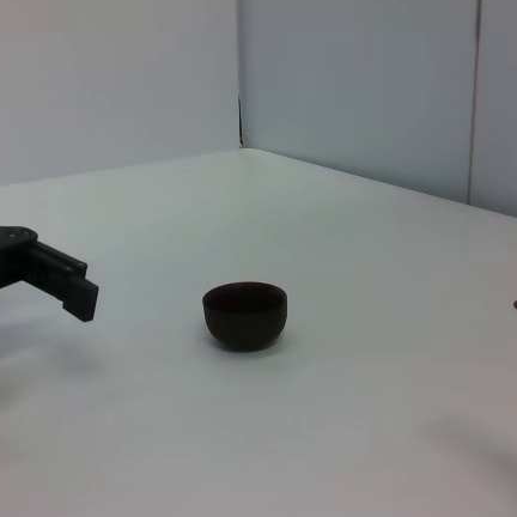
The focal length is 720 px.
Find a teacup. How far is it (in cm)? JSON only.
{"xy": [244, 314], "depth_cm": 41.4}
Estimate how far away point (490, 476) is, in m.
0.314
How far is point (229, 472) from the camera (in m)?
0.323
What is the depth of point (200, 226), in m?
0.681
